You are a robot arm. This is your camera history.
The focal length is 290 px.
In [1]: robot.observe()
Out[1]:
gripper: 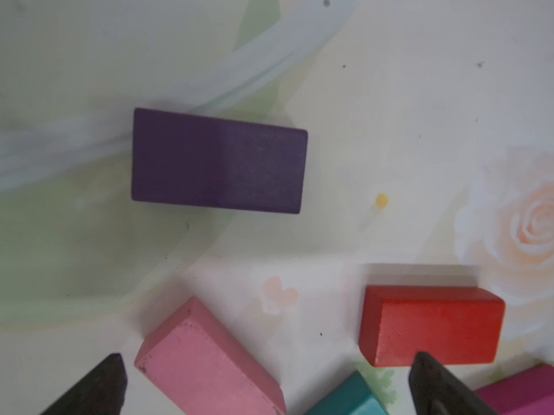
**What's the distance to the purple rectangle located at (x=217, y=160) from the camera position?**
10.3cm

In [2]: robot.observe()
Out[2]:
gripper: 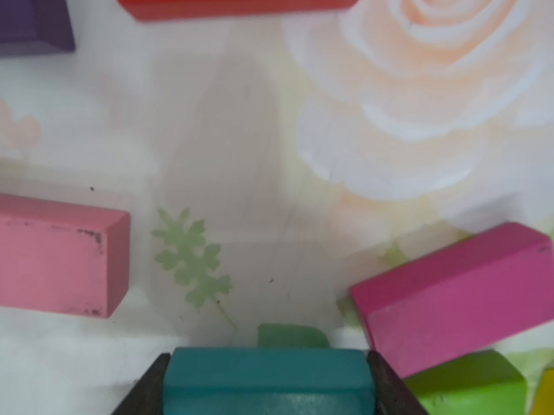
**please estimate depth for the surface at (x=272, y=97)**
8.9cm

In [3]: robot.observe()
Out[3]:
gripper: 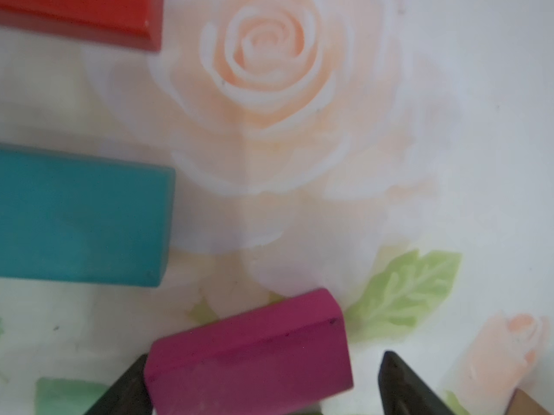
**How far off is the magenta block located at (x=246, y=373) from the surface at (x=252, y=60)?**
8.8cm

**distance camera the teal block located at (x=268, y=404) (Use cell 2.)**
7.7cm

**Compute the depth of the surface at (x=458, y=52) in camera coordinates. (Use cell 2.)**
8.8cm

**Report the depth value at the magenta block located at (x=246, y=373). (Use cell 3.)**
8.9cm

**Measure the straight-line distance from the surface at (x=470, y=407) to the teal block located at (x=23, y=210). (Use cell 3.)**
17.8cm

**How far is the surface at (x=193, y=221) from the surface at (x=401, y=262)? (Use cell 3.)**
7.6cm

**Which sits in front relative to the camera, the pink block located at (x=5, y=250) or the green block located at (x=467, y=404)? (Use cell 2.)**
the pink block

